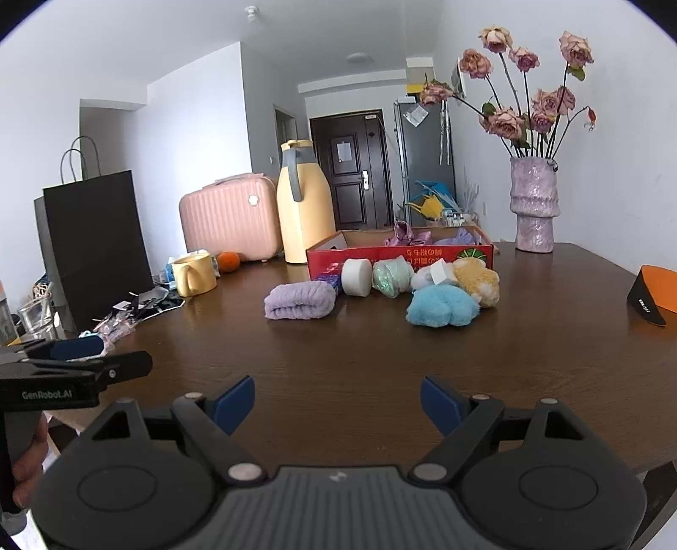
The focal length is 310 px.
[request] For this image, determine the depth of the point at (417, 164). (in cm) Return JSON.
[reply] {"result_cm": 294.7}
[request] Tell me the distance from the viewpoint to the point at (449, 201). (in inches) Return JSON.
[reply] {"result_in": 92.9}
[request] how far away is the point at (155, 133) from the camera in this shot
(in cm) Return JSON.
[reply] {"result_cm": 275.3}
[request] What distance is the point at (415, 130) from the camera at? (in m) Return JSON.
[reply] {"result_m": 2.792}
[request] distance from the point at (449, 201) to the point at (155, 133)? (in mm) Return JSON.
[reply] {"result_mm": 3240}
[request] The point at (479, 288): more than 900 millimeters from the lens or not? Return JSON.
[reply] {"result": false}
